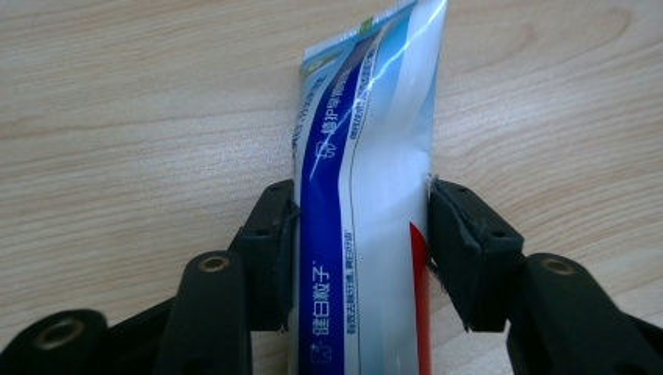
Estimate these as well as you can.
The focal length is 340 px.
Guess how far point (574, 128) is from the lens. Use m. 0.130 m.
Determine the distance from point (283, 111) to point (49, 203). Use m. 0.089 m.
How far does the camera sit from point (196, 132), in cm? 12.6 cm.
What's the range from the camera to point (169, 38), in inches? 5.3 in.
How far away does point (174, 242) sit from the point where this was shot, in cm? 11.6 cm.
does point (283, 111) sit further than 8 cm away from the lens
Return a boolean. True
